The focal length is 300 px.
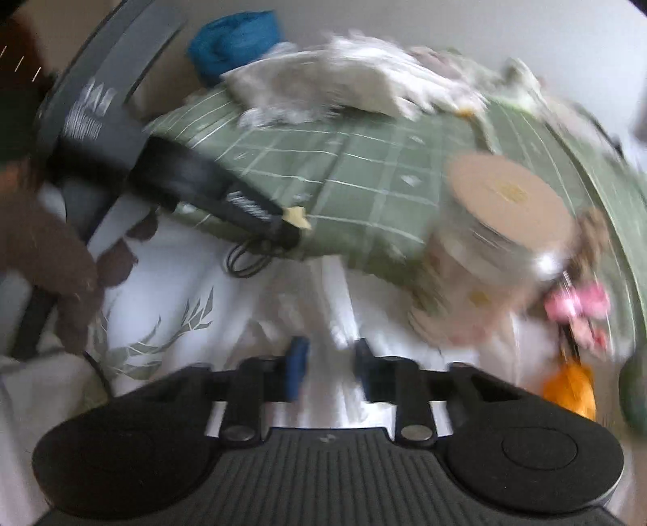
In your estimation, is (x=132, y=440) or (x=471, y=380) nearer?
(x=132, y=440)

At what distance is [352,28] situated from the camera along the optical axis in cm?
99.3

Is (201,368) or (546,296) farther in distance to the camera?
(546,296)

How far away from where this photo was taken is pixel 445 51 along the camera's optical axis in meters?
0.949

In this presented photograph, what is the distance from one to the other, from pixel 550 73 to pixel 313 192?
1.335 m

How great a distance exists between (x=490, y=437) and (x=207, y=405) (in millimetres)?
67

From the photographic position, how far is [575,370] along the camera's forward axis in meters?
0.137

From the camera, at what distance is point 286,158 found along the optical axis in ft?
1.024

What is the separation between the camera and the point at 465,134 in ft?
1.195

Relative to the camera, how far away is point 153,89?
150.7 cm

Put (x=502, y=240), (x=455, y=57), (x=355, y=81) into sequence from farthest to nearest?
(x=455, y=57)
(x=355, y=81)
(x=502, y=240)

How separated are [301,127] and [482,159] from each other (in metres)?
0.279

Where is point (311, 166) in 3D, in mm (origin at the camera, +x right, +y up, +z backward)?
(-18, 110, -298)

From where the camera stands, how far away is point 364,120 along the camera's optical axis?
1.206 feet

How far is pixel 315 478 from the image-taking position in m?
0.045

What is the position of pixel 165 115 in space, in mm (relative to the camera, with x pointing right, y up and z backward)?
(-299, 288, -436)

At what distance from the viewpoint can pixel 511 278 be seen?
12.1cm

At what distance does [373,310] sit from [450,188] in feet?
0.324

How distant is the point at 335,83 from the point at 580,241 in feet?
1.083

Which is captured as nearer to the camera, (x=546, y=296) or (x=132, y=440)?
(x=132, y=440)

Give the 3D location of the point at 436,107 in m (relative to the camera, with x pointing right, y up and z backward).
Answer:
(0.167, 0.258, -0.396)

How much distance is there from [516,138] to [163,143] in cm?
49.1

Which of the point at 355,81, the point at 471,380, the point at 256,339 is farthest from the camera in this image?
the point at 355,81
